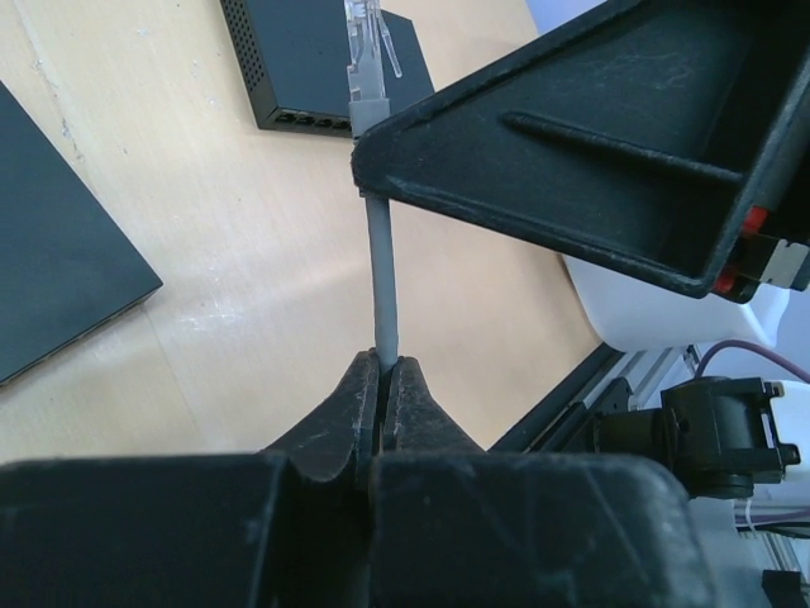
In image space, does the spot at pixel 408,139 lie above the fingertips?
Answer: yes
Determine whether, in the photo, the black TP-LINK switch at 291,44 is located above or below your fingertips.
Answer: above
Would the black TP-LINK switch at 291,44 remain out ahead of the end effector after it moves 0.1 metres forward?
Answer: yes
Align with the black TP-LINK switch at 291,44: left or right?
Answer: left
